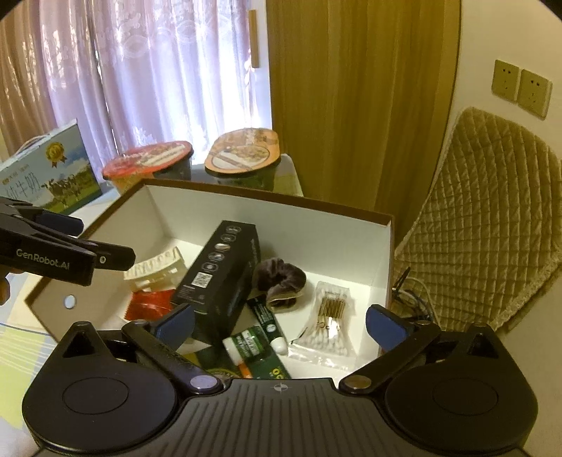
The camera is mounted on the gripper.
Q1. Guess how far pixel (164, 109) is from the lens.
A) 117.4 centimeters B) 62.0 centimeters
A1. A) 117.4 centimeters

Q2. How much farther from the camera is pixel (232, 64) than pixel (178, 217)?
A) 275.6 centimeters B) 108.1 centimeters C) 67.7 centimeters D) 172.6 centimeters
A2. C) 67.7 centimeters

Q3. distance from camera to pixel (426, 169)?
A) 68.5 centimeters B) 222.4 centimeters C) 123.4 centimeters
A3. A) 68.5 centimeters

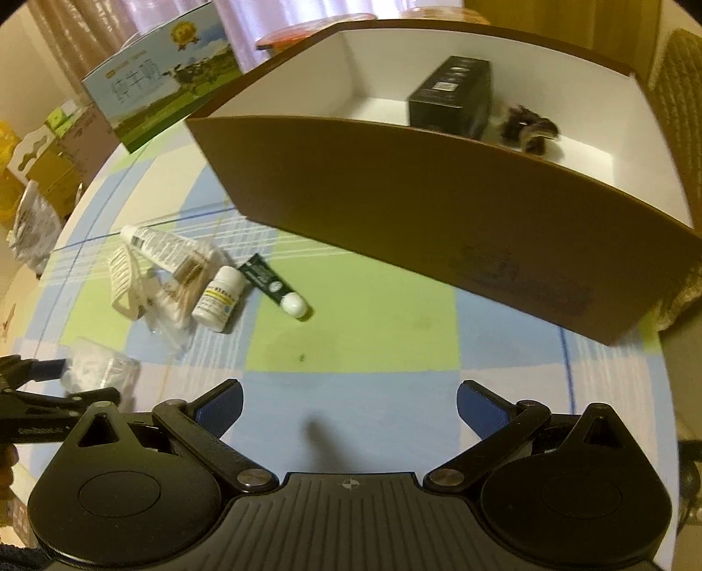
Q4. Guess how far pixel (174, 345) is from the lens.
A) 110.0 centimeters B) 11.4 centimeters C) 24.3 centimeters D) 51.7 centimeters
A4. C) 24.3 centimeters

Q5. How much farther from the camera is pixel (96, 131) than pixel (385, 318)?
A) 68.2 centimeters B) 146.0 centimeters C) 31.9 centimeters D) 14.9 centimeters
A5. A) 68.2 centimeters

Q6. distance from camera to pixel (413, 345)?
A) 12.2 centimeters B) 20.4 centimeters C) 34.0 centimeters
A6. B) 20.4 centimeters

